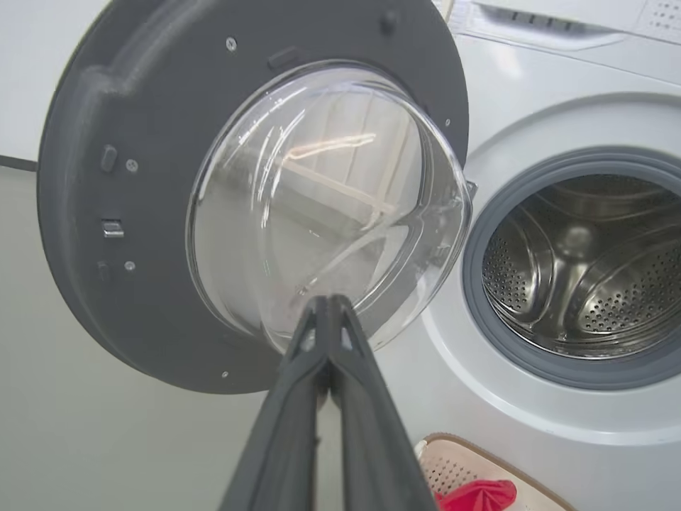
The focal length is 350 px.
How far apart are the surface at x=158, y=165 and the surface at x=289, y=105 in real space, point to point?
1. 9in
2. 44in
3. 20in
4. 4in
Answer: 4
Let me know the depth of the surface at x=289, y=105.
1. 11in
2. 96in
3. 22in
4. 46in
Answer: 1
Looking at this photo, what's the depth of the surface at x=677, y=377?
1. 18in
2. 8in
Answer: 1
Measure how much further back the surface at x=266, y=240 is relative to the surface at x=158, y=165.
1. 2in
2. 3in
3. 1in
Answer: 1
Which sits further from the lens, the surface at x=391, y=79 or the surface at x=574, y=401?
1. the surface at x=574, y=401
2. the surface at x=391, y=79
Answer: 1
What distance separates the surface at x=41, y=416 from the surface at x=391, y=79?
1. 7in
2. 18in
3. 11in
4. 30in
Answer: 4
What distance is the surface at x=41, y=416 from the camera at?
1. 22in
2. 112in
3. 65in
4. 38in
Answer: 1
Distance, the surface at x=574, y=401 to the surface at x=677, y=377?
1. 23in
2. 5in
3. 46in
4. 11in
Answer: 2
